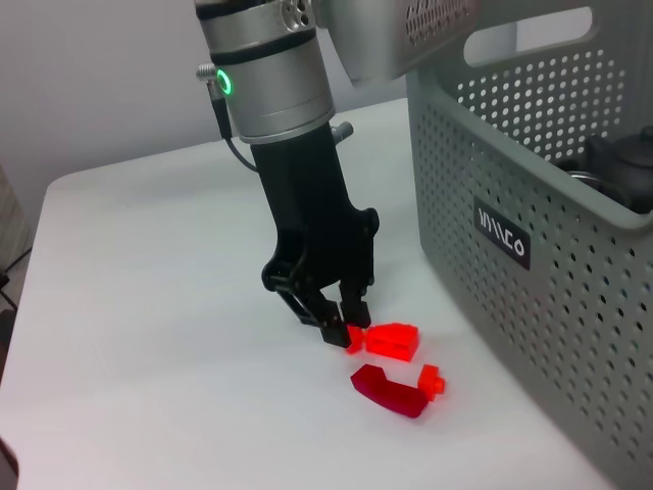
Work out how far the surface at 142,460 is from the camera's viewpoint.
Looks like 37.2 centimetres.

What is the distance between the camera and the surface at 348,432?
About 36.8 centimetres from the camera.

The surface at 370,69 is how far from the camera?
32.3 centimetres, roughly.

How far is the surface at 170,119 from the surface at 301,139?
Just about 47.3 centimetres.

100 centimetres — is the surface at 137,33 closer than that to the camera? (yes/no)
yes

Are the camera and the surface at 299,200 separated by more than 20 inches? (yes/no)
no

